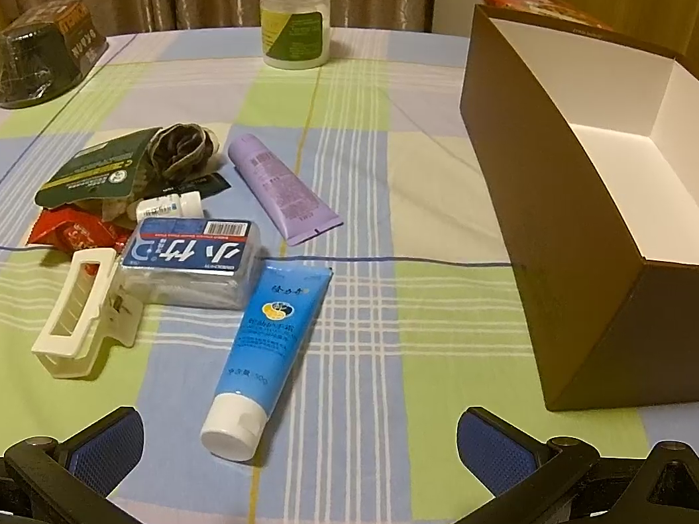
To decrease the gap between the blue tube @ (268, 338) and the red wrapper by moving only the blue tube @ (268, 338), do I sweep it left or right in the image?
left
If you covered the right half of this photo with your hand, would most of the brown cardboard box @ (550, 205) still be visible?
no
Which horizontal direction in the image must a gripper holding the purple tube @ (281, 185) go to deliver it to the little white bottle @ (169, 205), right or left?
left
